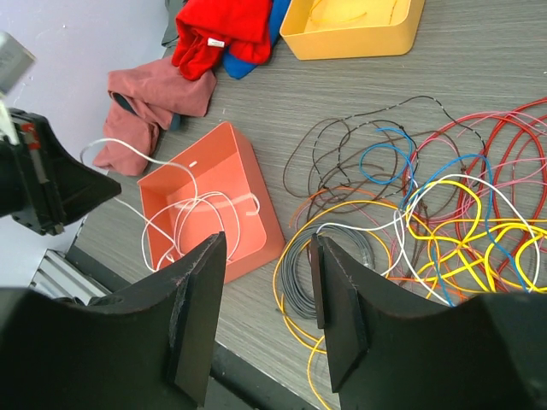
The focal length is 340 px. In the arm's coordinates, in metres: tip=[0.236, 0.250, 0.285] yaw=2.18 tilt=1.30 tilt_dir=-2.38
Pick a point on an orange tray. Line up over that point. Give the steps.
Orange tray: at (223, 164)
Spot straight below the gripper: (389, 302)
Gap right in the picture: about -0.230 m
Gap up in the picture: about 0.226 m
Picture right, in the arm's axes = (cos(yaw), sin(yaw)) = (cos(2.18), sin(2.18)) = (-0.572, 0.820)
Picture up, in the arm's axes = (-sin(yaw), cos(yaw)) = (-0.820, -0.572)
Move = gap right * picture right + gap up * picture up = -0.230 * (-0.572, 0.820) + 0.226 * (-0.820, -0.572) = (-0.054, -0.318) m
Target = tip + move = (0.236, 0.250) + (-0.054, -0.318) = (0.182, -0.068) m
Distance to move = sqrt((-0.054)^2 + (-0.318)^2) = 0.323 m
Already lined up (within 0.02 m)? 0.323 >= 0.02, so no
